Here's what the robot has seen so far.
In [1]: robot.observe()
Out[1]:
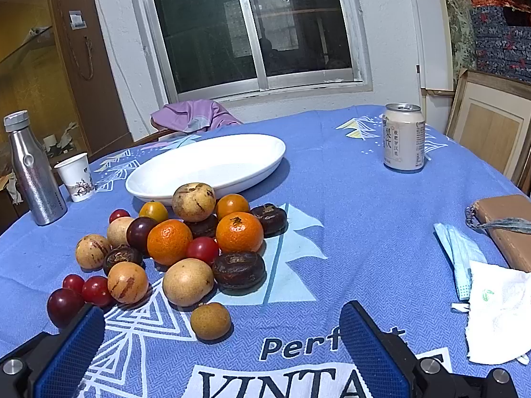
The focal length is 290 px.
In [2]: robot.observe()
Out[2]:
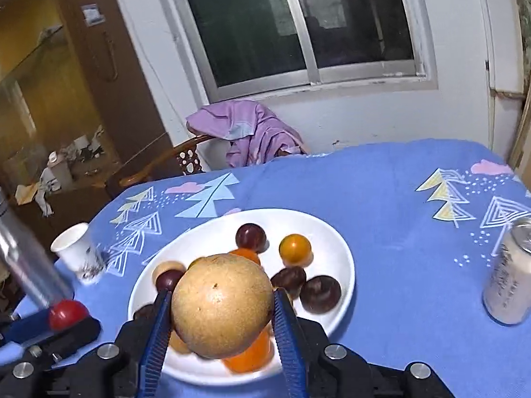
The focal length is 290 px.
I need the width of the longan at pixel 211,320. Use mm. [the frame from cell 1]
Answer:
28 millimeters wide.
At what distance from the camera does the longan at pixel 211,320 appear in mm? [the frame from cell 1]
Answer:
Maybe 192 millimeters.
